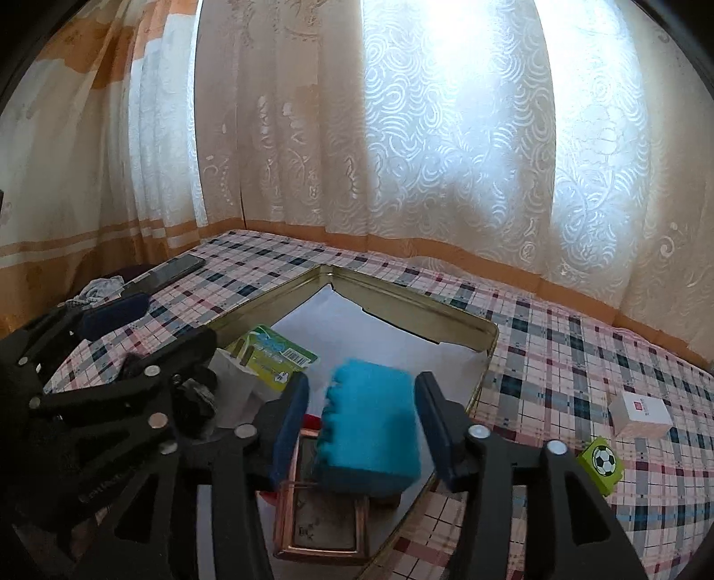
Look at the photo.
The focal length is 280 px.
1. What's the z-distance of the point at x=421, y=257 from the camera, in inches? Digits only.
17.1
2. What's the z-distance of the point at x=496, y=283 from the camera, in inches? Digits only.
14.9
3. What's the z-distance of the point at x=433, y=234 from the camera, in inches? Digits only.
16.2
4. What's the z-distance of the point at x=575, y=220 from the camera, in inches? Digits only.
10.5
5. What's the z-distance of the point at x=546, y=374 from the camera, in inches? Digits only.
9.0
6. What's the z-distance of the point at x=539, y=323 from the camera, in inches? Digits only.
11.8
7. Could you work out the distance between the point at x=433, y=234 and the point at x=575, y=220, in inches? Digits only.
8.8
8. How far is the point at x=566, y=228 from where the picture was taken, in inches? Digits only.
11.0
